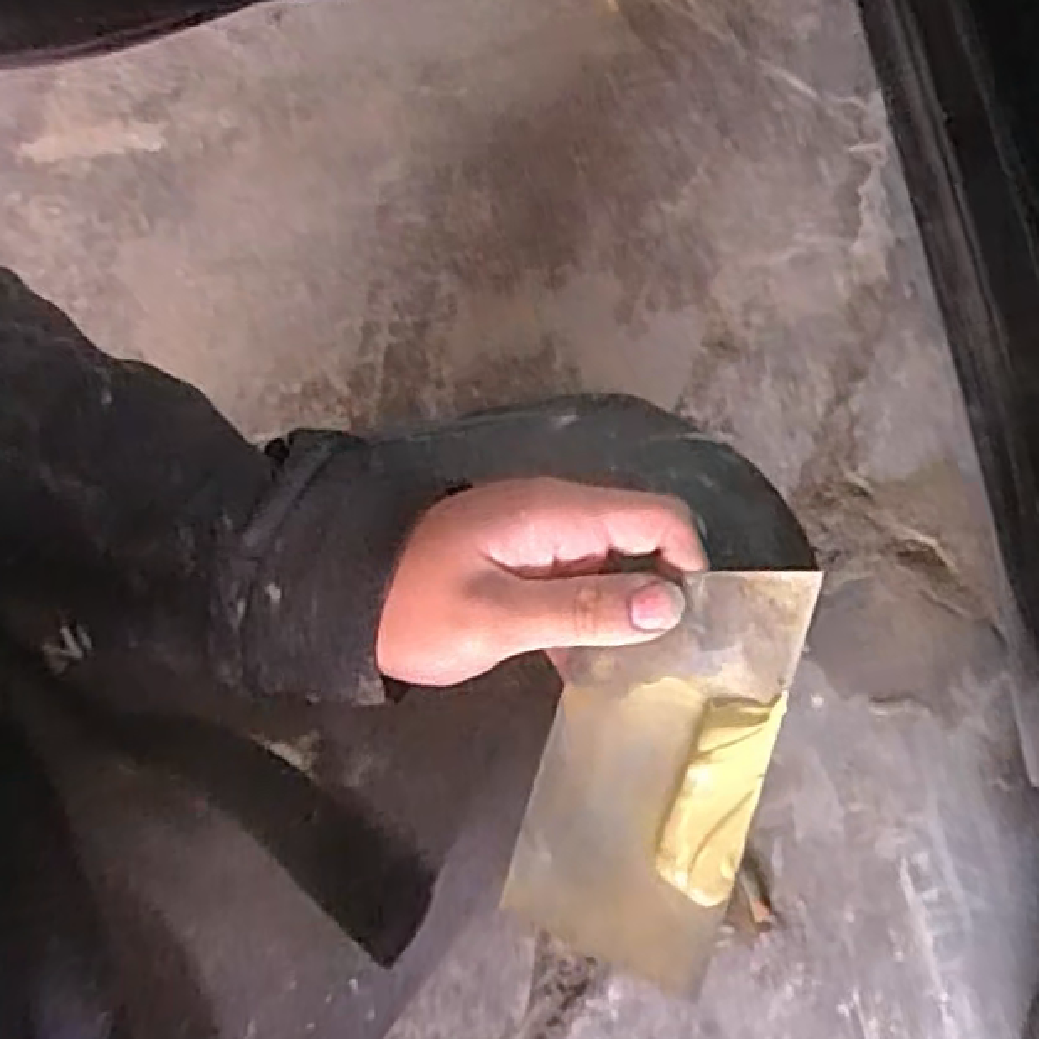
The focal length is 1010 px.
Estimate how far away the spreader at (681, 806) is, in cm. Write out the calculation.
Edges: (725, 570), (610, 969)
Real span ≈ 14.0 cm
Apparent span = √((725 − 610)² + (969 − 570)²) = 415 px
Depth = focal length × real span / apparent span = 1010 × 14.0 / 415 = 34.1 cm
